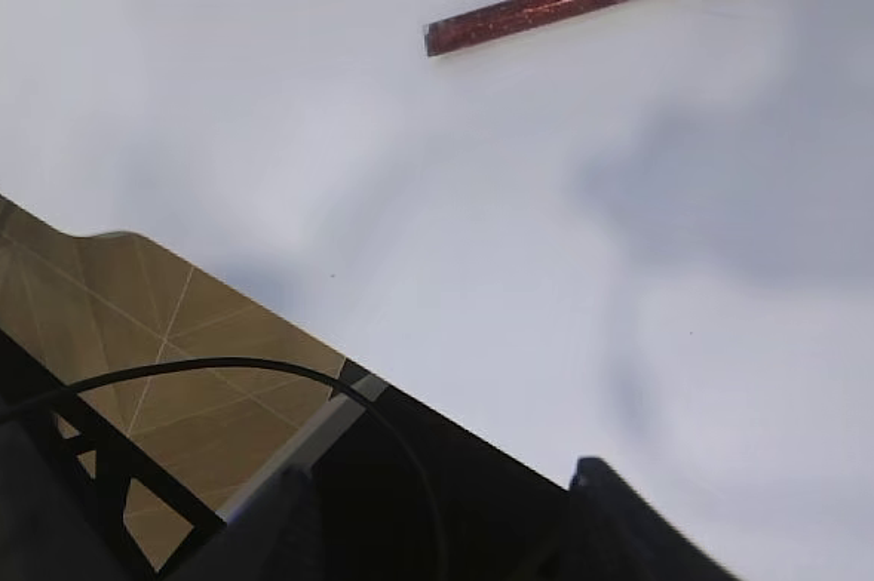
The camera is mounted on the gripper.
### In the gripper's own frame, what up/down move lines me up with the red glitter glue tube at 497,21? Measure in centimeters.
You'd move 6.3 cm up.

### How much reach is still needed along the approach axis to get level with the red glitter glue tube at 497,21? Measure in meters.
About 0.254 m, forward only.

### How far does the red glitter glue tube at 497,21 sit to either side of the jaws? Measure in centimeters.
3.3 cm to the right, more or less.

